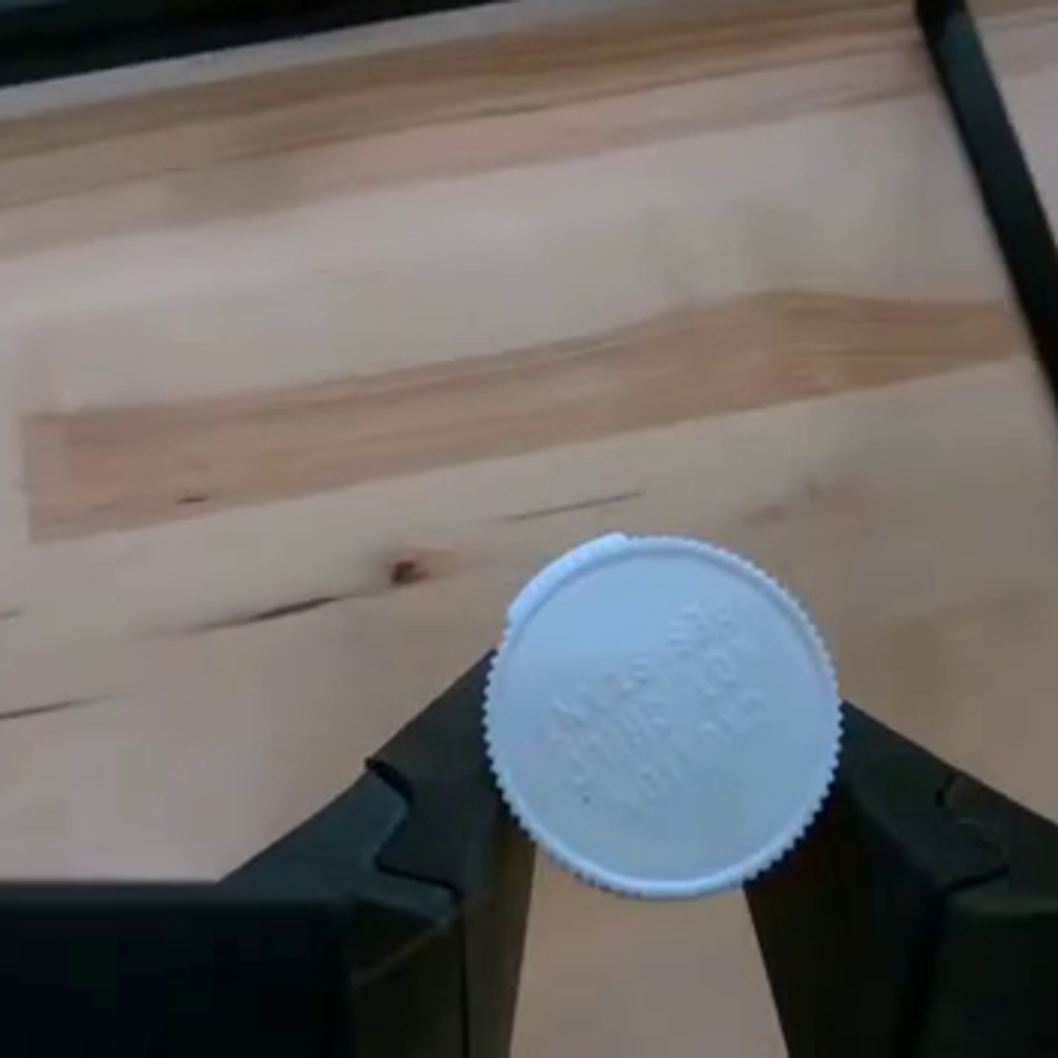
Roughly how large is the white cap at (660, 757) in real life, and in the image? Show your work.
Actual span ≈ 2.6 cm
Endpoints: (653, 897), (672, 540)
Apparent span = √((672 − 653)² + (897 − 540)²) = 358 px
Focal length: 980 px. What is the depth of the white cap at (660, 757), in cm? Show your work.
Distance from the camera = focal length × actual span ÷ apparent span = 980 × 2.6 ÷ 358 = 7.1 cm
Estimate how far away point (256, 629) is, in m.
0.180
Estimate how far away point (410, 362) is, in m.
0.188
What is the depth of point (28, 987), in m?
0.034
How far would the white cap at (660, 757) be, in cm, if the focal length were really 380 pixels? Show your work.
Distance from the camera = focal length × actual span ÷ apparent span = 380 × 2.6 ÷ 358 = 2.8 cm
